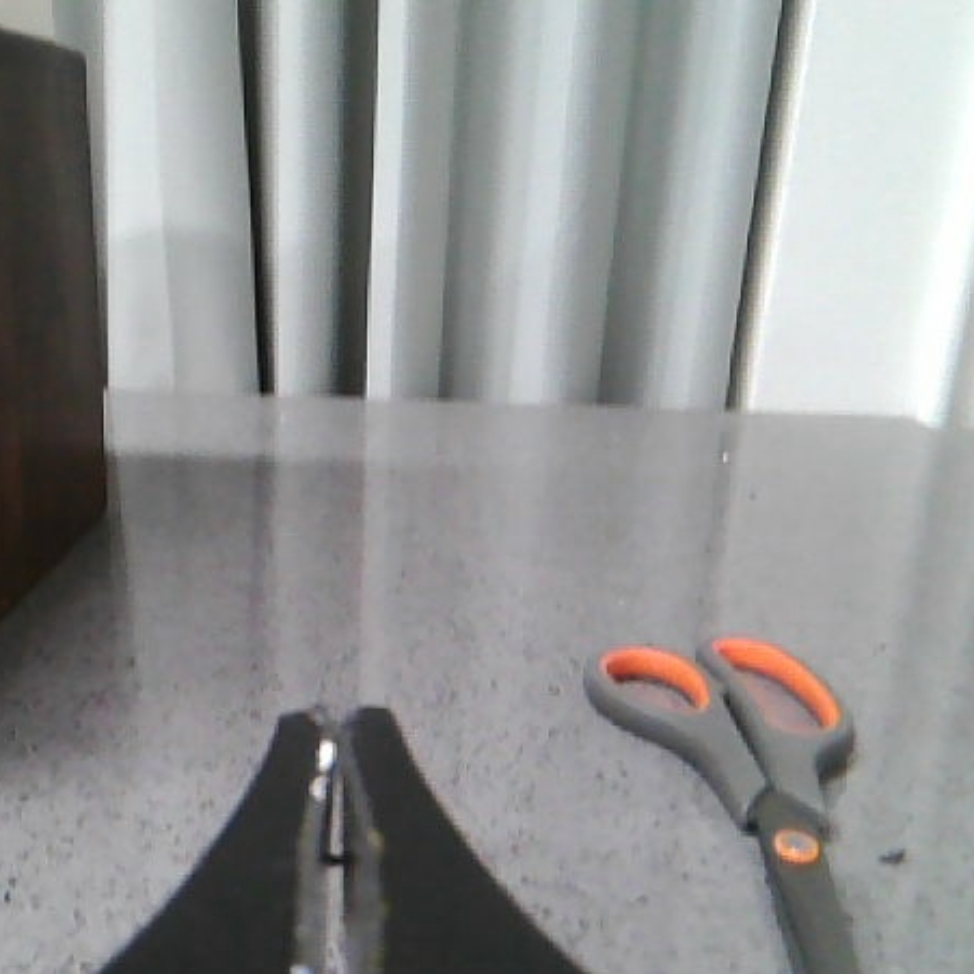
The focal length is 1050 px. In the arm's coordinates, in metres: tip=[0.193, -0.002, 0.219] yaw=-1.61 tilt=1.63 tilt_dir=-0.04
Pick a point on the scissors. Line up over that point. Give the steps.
Scissors: pixel (754, 765)
Spot straight below the gripper: below the picture
Offset right in the picture ≈ 0.115 m
Offset up in the picture ≈ 0.163 m
Picture right, in the arm's axes = (cos(yaw), sin(yaw)) = (cos(-1.61), sin(-1.61)) = (-0.039, -0.999)
Picture up, in the arm's axes = (-sin(yaw), cos(yaw)) = (0.999, -0.039)
Move = offset right × picture right + offset up × picture up = 0.115 × (-0.039, -0.999) + 0.163 × (0.999, -0.039) = (0.158, -0.121) m
Target = tip + move = (0.193, -0.002) + (0.158, -0.121) = (0.351, -0.123) m
Length of the move = √(0.158² + (-0.121)²) = 0.199 m
Lined up to begin with (within 0.02 m)? 0.199 ≥ 0.02, so no
